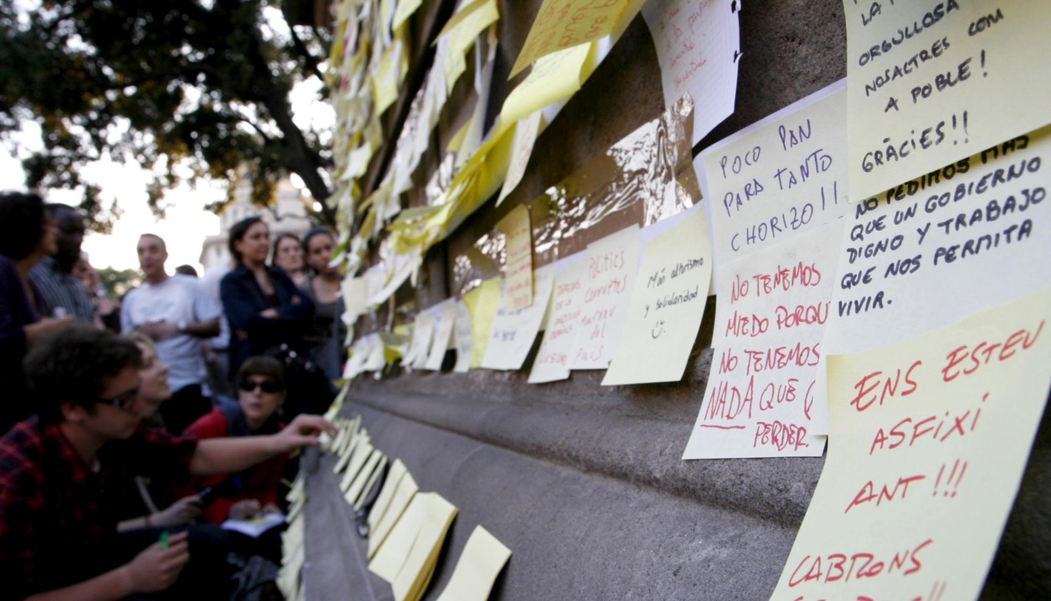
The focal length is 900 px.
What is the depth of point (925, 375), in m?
1.035
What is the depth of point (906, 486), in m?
1.015
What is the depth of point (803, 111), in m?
1.209
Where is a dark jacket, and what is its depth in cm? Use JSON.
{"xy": [256, 325], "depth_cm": 434.5}
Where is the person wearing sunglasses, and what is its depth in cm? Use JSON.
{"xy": [244, 423], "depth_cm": 404.8}
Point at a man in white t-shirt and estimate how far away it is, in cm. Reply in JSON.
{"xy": [173, 330], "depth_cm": 472.8}
